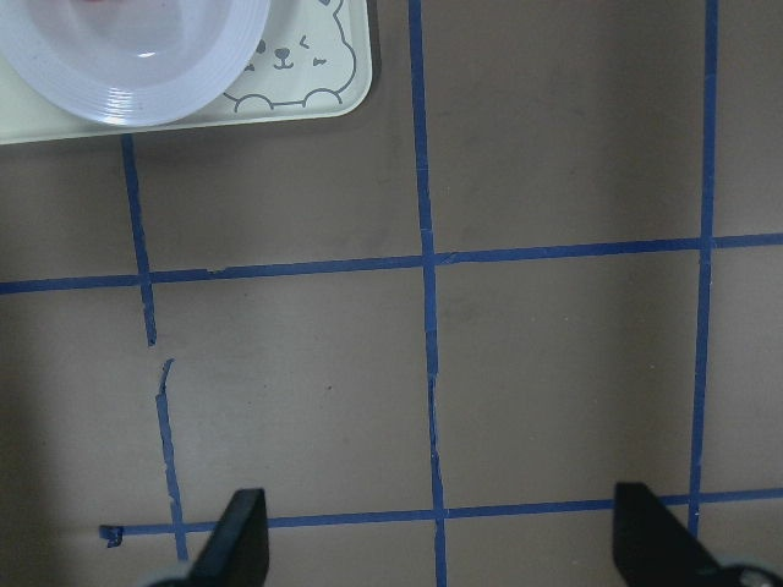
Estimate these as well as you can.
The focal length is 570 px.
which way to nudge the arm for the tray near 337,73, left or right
left

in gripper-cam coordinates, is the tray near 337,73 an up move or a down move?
up

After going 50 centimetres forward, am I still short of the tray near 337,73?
no

